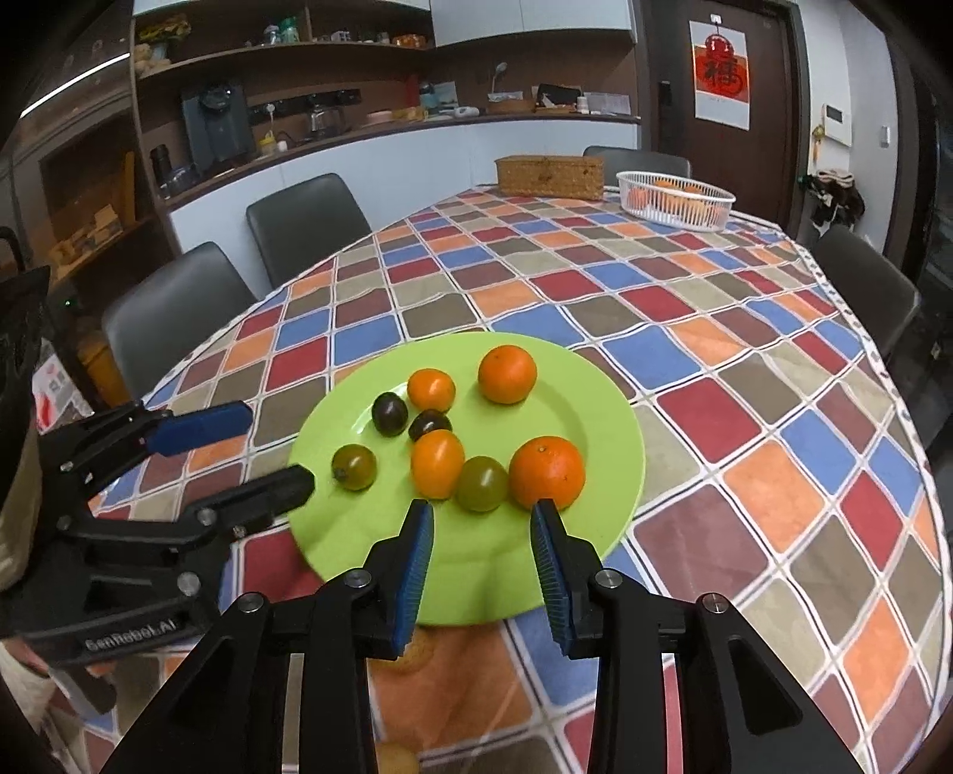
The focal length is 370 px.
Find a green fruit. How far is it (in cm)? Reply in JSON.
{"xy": [481, 484], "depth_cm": 18.4}
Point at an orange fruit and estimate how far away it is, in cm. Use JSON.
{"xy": [547, 466], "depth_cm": 17.5}
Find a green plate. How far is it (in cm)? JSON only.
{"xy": [481, 576], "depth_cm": 16.0}
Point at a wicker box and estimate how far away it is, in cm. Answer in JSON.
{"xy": [524, 175], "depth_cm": 74.0}
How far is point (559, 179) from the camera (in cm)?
71.4
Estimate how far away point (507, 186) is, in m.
0.775
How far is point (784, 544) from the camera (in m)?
0.153
